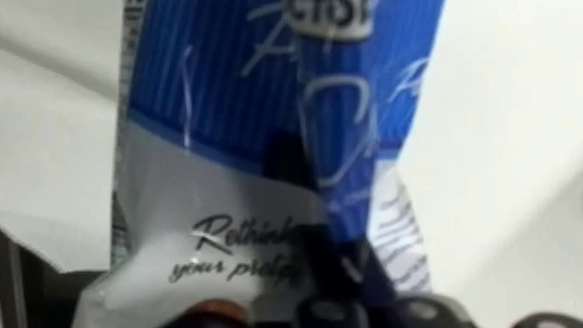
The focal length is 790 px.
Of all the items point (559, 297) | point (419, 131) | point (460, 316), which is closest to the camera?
point (460, 316)

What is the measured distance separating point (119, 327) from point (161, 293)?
0.010m

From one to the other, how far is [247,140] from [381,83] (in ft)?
0.090

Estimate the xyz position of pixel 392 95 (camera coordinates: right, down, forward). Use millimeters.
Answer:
(17, -12, 144)

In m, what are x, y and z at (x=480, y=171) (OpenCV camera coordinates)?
(0.092, 0.004, 0.410)

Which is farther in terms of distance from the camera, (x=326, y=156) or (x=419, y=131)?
(x=419, y=131)

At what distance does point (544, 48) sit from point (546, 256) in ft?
0.585

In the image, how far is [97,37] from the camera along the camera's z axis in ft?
1.089

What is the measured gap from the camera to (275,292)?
0.153 meters

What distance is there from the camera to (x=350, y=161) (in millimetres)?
138

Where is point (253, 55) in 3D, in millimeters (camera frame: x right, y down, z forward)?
(-7, -20, 145)

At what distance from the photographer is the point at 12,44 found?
1.100 feet

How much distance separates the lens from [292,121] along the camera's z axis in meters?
0.149

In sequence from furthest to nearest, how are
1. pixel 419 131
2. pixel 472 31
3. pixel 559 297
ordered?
1. pixel 559 297
2. pixel 419 131
3. pixel 472 31

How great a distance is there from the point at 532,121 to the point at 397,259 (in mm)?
241

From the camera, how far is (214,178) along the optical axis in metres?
0.152

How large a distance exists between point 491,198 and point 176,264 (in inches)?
11.99

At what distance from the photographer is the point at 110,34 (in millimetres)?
331

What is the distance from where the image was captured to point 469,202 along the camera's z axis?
1.427 feet

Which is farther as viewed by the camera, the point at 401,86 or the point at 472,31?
the point at 472,31

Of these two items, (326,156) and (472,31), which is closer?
(326,156)

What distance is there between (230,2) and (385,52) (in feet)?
0.094

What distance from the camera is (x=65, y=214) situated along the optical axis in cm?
43.8
